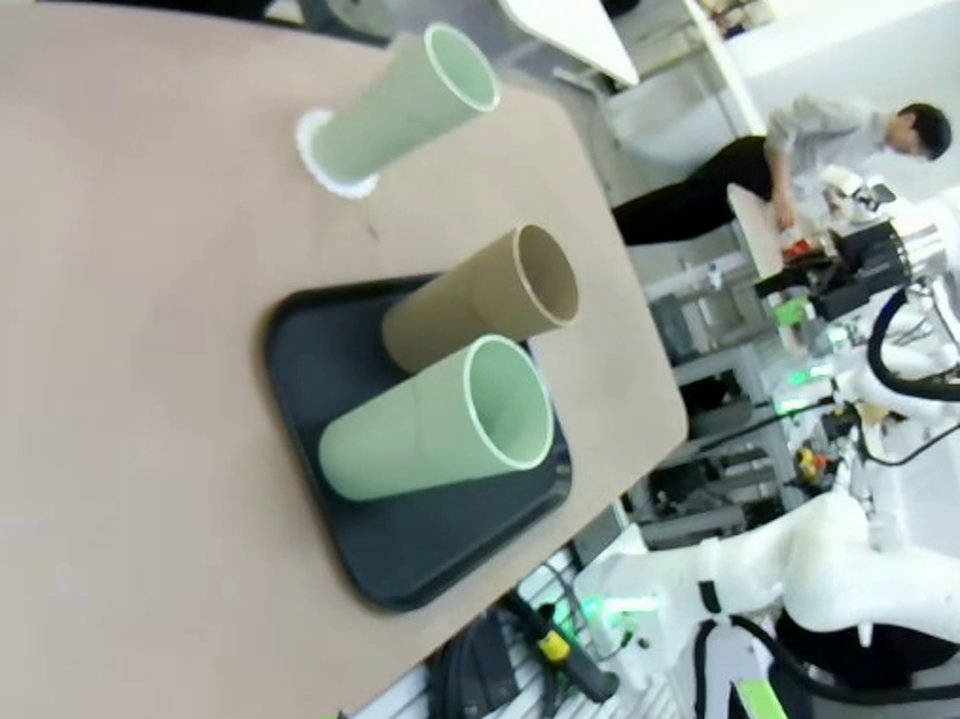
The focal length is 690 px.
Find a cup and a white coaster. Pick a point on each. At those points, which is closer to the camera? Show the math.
Cup: pixel (512, 292), depth ≈ 49.8 cm
White coaster: pixel (313, 122), depth ≈ 57.4 cm
Depths: 49.8 < 57.4
Closer to the camera: cup
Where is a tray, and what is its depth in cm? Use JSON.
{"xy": [406, 547], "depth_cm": 54.9}
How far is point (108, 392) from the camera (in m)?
0.377
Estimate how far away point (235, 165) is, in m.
0.494
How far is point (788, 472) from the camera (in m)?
2.121
